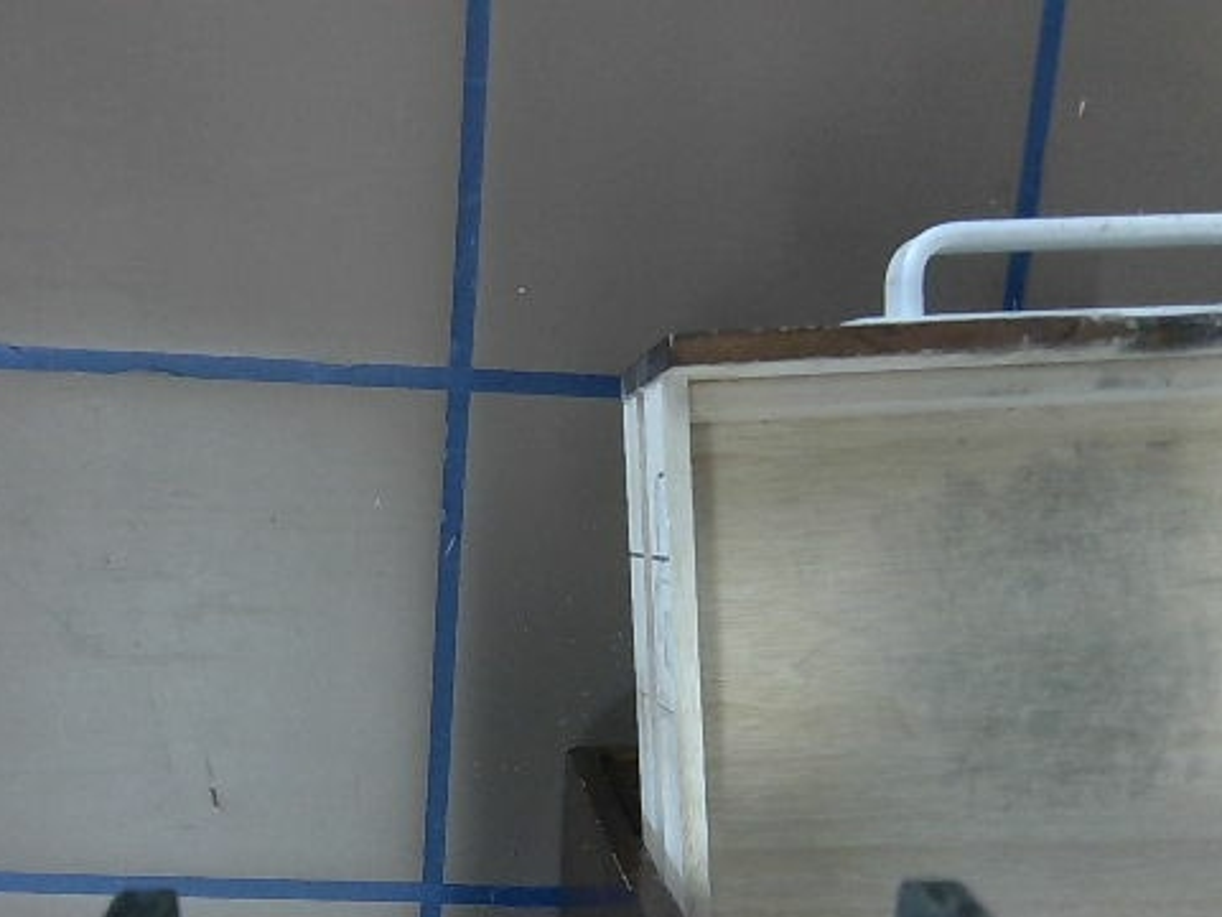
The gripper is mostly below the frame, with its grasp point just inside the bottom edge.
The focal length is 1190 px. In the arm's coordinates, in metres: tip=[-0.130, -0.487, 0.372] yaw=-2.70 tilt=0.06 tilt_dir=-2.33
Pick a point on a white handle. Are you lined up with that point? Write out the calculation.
White handle: at (1177, 227)
Spot straight below the gripper: (448, 543)
Gap right in the image ≈ 0.230 m
Gap up in the image ≈ 0.112 m
Image right, in the arm's axes = (cos(yaw), sin(yaw)) = (cos(-2.70), sin(-2.70)) = (-0.904, -0.427)
Image up, in the arm's axes = (-sin(yaw), cos(yaw)) = (0.427, -0.904)
Move = gap right × image right + gap up × image up = 0.230 × (-0.904, -0.427) + 0.112 × (0.427, -0.904) = (-0.160, -0.199) m
New position = tip + move = (-0.130, -0.487) + (-0.160, -0.199) = (-0.290, -0.686) m
Length of the move = √((-0.160)² + (-0.199)²) = 0.255 m
Lined up (within 0.02 m)? 0.255 ≥ 0.02, so no
